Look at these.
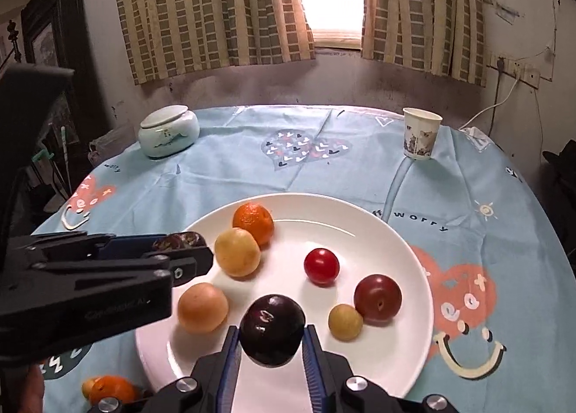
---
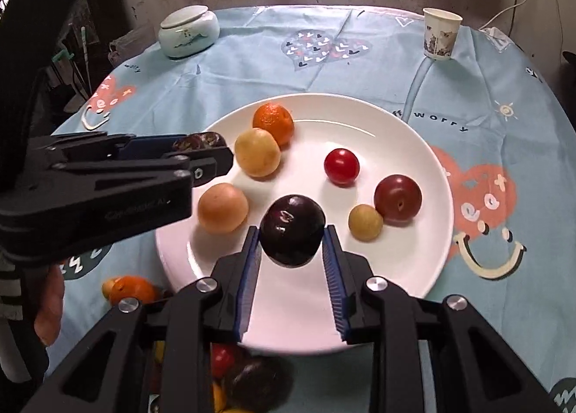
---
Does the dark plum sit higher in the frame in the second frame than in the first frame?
yes
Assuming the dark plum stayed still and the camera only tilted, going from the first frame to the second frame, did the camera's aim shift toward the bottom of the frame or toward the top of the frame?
toward the bottom of the frame
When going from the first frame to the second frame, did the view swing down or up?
down
